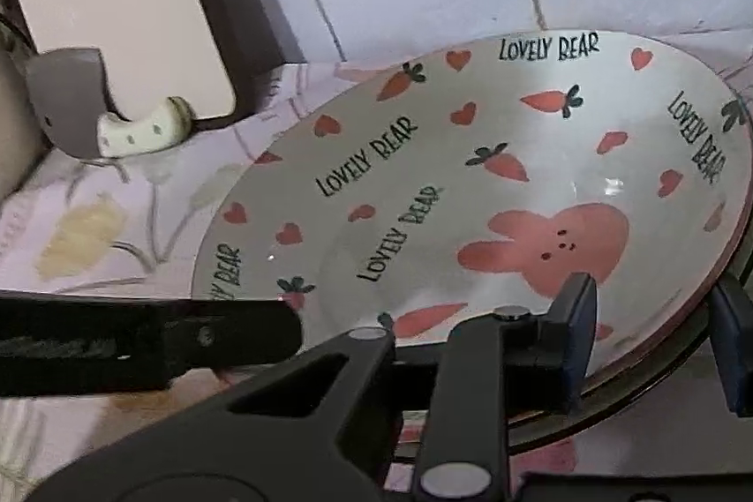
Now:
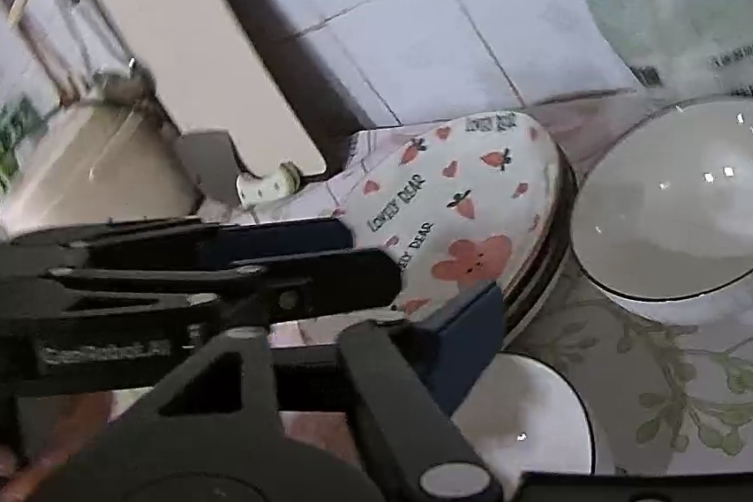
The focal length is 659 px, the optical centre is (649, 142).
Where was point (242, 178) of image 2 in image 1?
[106, 119]
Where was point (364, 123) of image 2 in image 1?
[289, 55]
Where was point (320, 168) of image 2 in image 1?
[224, 108]
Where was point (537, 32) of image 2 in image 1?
out of view
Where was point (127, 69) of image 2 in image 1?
out of view
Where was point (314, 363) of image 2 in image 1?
on the gripper
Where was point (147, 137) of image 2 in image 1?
out of view
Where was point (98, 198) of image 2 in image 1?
out of view
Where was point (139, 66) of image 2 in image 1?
out of view
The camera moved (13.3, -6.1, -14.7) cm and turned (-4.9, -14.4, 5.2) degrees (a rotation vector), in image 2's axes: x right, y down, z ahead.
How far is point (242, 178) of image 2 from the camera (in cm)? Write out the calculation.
Match in image 1: (106, 119)
Lens distortion: too large to triangulate
Depth: about 62.2 cm
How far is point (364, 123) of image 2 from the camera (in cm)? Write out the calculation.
Match in image 1: (289, 55)
Lens distortion: too large to triangulate
Depth: about 61.2 cm
